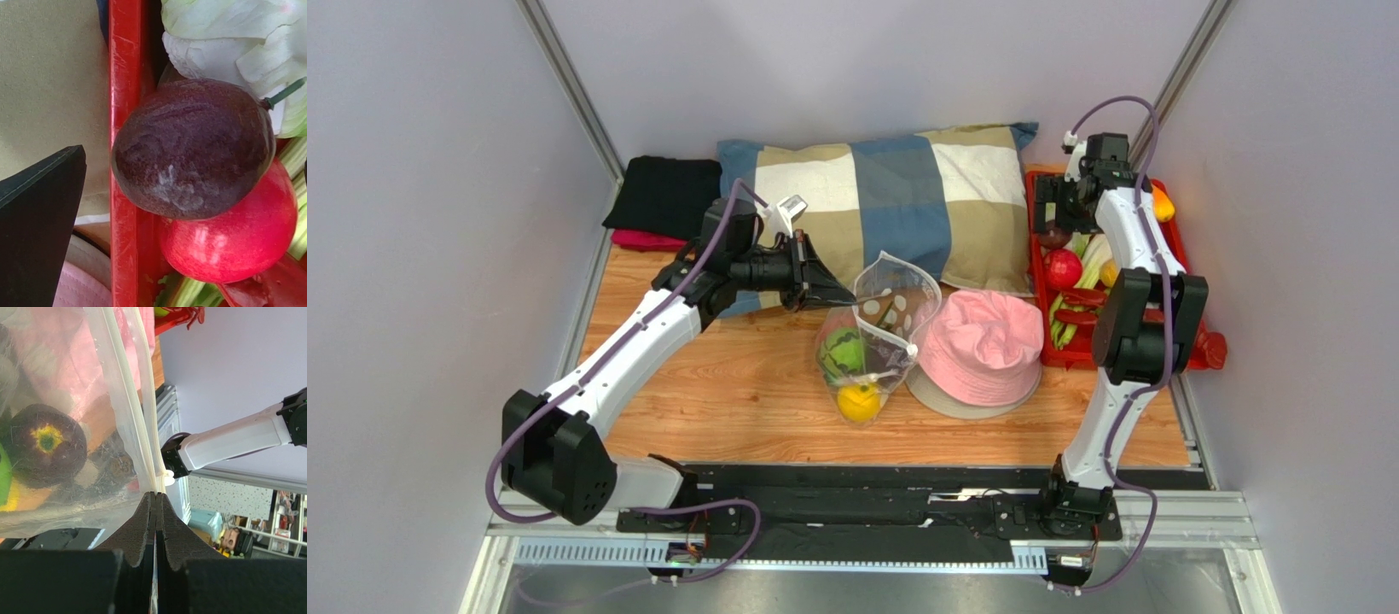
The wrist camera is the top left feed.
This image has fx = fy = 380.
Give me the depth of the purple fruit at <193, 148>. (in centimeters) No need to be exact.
Roughly 13 cm
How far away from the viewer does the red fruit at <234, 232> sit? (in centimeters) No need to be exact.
Roughly 18 cm
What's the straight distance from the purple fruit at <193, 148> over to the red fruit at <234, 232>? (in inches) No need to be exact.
Roughly 3 in
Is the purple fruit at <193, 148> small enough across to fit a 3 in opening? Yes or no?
Yes
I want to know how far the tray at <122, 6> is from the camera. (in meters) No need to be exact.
Roughly 0.16 m
